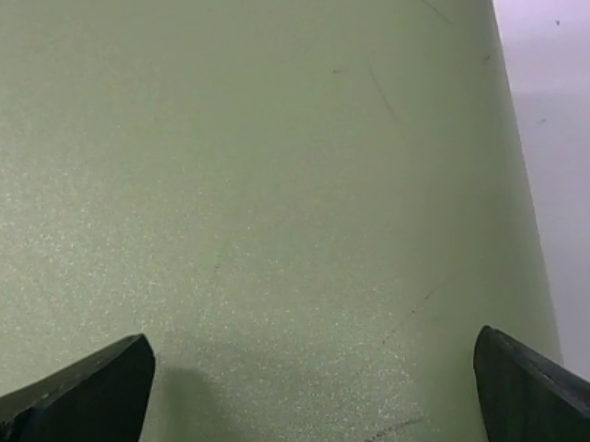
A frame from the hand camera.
1. Pixel column 73, row 438 from pixel column 504, row 191, distance? Measure in cm.
12.8 cm
2. Let me know the depth of pixel column 129, row 280. Measure in cm.
16.8 cm
3. What distance separates pixel column 538, row 26 from the camera? Measure in cm.
50.7 cm
4. Where along the depth axis is pixel column 504, row 191, counting from the camera? Measure in cm.
16.7 cm
5. depth from camera for pixel column 73, row 438
Measure in cm.
10.3 cm
